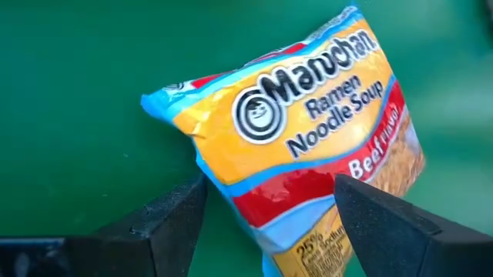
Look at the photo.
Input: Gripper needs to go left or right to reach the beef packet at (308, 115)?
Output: right
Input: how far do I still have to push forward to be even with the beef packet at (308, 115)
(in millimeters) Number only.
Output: 9
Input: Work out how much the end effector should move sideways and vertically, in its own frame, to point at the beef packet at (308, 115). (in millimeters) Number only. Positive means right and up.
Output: [16, 29]
